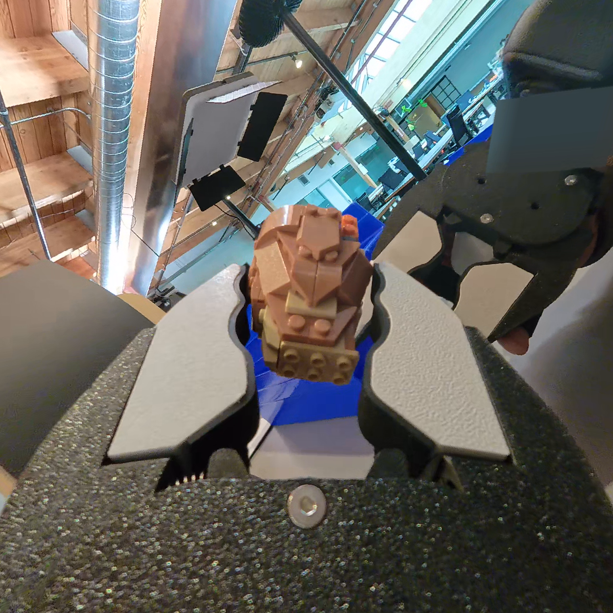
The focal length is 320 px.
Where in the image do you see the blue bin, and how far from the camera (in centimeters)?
[313, 398], 38.8 centimeters

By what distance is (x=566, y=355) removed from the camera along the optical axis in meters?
0.224

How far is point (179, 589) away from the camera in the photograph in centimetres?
4.4

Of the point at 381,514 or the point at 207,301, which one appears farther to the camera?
the point at 207,301

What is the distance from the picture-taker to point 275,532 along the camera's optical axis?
4.9cm

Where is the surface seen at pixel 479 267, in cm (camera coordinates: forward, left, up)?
(16.9, -9.3, 2.1)

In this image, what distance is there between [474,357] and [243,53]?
4.425 meters

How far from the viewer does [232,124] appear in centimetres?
76.7

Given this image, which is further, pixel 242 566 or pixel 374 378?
pixel 374 378

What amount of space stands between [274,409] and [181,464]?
1.425ft

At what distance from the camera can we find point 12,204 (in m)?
2.948

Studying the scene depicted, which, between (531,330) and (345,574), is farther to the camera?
(531,330)

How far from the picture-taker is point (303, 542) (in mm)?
48

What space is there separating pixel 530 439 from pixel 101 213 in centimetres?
410.1

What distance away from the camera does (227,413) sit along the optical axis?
7.0 cm

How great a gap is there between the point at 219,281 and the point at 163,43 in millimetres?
3097

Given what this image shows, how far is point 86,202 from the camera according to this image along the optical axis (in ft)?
13.932

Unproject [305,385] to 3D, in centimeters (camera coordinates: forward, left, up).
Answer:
(37.2, 0.0, -8.9)
